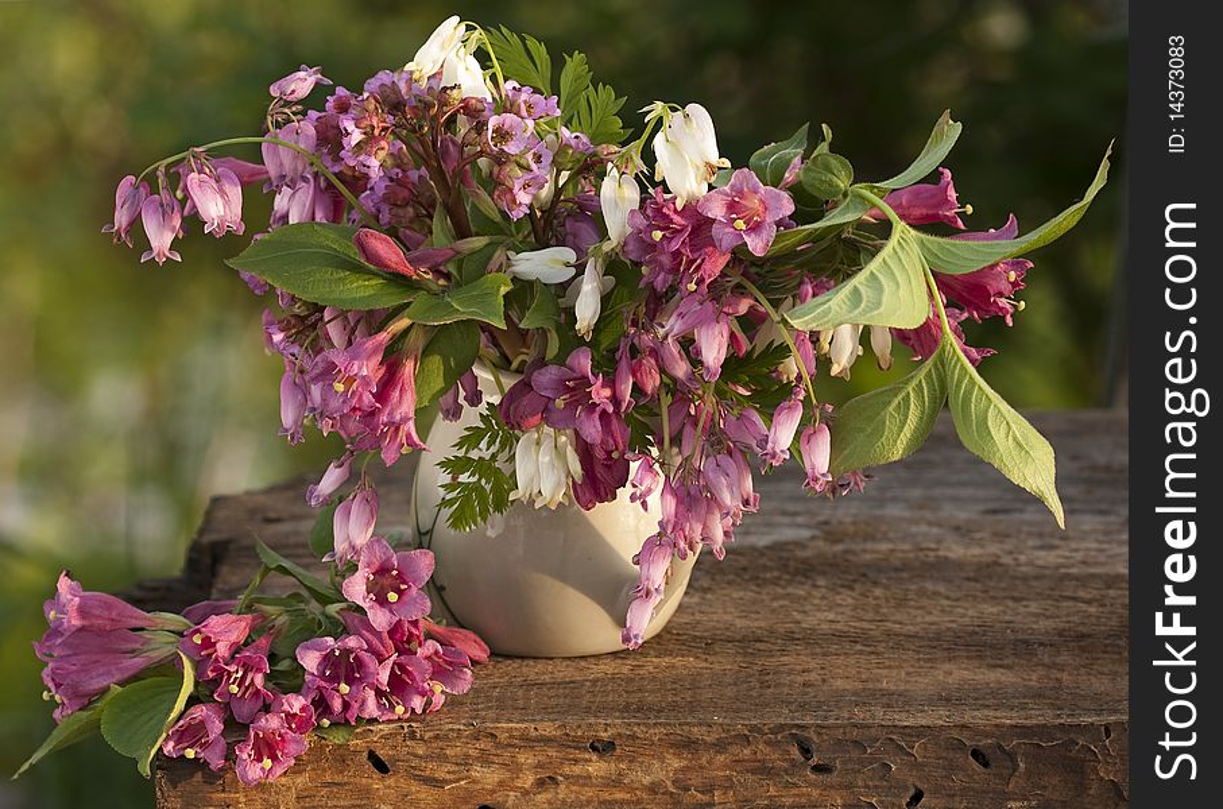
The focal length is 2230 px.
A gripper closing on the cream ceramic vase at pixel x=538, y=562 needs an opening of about 10.6cm.
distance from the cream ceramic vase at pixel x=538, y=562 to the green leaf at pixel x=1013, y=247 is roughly 21.7cm
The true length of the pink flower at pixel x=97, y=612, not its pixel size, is 5.0cm.
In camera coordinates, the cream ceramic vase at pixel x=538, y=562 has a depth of 83.0cm.
